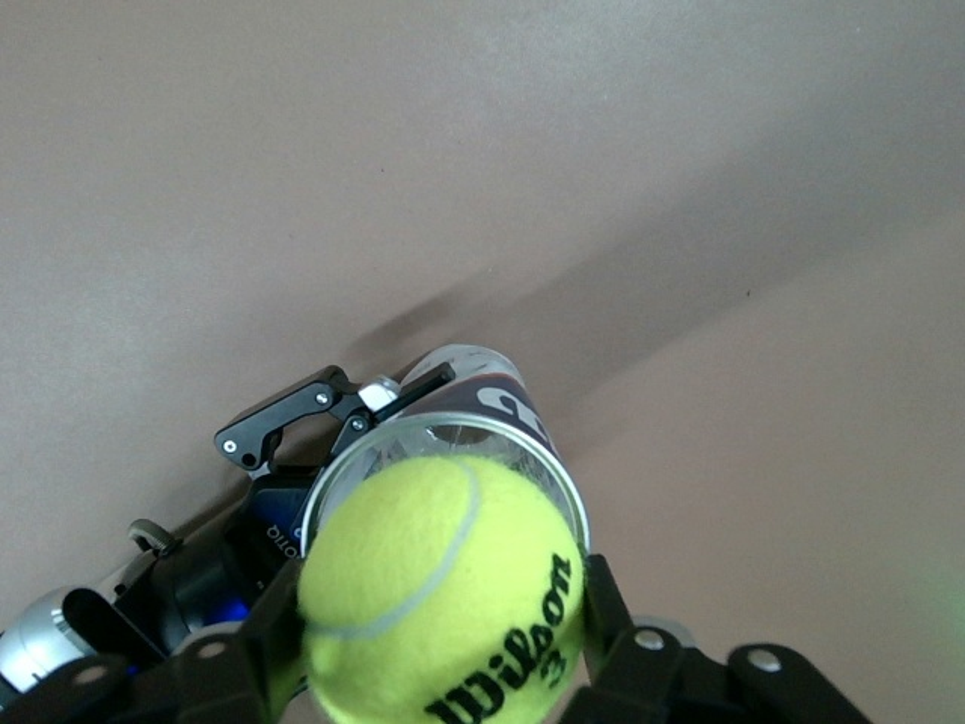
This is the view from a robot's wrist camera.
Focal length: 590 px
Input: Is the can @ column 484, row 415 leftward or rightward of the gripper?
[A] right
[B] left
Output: [A]
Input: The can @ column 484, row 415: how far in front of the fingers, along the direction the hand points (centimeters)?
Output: 1.3 centimeters
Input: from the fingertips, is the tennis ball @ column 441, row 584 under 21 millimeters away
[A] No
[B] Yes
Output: [A]
